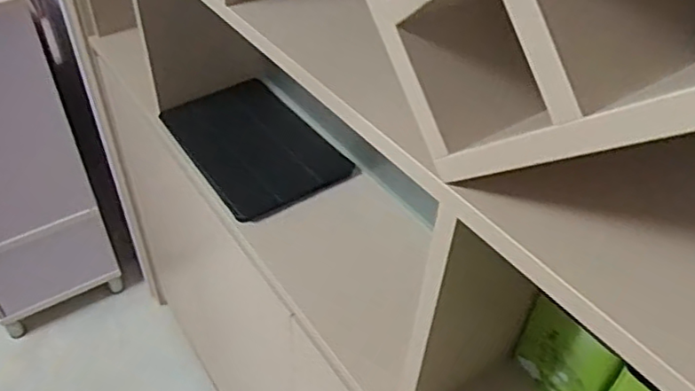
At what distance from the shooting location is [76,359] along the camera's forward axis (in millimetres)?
1731

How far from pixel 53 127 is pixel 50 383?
0.780 m

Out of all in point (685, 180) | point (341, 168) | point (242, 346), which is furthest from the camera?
point (242, 346)

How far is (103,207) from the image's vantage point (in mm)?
1578

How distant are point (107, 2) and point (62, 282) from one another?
2.942 ft

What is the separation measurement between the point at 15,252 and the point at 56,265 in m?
0.130

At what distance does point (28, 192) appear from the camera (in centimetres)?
147.1

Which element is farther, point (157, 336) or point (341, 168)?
point (157, 336)

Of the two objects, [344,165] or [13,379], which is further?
[13,379]

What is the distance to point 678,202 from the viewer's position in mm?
439

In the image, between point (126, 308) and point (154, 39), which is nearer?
point (154, 39)

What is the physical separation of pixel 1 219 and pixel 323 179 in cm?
105.4

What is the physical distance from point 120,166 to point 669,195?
132.9cm

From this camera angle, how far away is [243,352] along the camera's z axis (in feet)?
5.510

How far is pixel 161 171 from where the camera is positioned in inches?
61.32

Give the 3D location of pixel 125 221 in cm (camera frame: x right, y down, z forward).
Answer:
(-63.2, 7.3, 164.6)

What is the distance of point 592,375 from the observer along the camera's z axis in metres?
0.574

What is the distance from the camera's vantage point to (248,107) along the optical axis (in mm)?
956

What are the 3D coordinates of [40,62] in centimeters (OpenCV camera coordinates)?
(-69.1, -30.0, 128.0)

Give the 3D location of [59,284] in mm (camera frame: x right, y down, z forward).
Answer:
(-839, 258, 1660)

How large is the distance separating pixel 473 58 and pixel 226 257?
55.88 inches

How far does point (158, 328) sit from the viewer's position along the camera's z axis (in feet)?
5.843

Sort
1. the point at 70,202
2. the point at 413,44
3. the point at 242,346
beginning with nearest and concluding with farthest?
the point at 413,44
the point at 70,202
the point at 242,346
